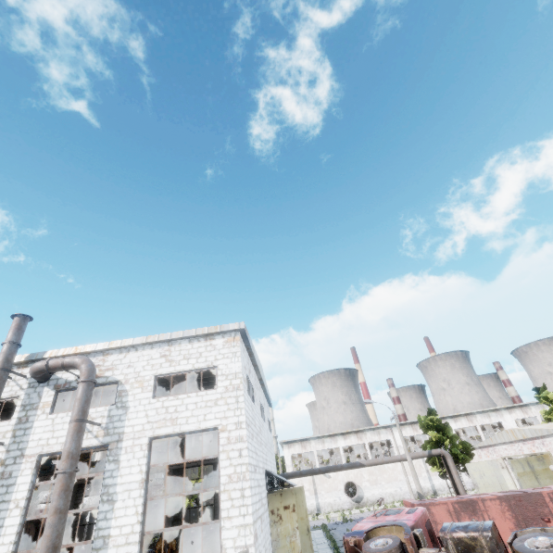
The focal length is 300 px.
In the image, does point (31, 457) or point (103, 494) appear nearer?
point (103, 494)

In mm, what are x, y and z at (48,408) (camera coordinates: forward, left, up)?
(12785, 10038, -5879)

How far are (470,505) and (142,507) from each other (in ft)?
43.0

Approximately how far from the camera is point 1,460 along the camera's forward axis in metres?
11.7

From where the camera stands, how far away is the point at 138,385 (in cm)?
1313

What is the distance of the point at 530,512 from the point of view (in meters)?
11.3

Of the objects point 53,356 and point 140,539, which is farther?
point 53,356

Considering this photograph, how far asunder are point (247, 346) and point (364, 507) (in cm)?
4161

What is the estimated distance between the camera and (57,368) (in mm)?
12608

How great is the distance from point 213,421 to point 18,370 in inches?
391

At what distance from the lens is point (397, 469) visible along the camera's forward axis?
44.4m

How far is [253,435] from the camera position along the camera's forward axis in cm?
1385

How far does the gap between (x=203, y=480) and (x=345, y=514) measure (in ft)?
77.4

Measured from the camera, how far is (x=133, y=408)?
12.6m

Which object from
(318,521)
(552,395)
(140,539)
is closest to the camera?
(140,539)

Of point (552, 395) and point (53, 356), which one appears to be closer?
point (53, 356)

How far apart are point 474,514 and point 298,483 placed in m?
38.9

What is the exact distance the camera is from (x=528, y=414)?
47.6 metres

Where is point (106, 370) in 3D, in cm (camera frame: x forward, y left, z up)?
(1360, 796, -450)

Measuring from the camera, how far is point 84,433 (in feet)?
39.8

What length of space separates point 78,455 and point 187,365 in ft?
16.2

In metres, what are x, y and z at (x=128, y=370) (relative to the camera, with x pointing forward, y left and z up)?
(13.54, 6.88, -4.48)

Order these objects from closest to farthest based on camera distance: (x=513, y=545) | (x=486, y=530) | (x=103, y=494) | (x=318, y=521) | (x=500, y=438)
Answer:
(x=513, y=545) < (x=486, y=530) < (x=103, y=494) < (x=500, y=438) < (x=318, y=521)
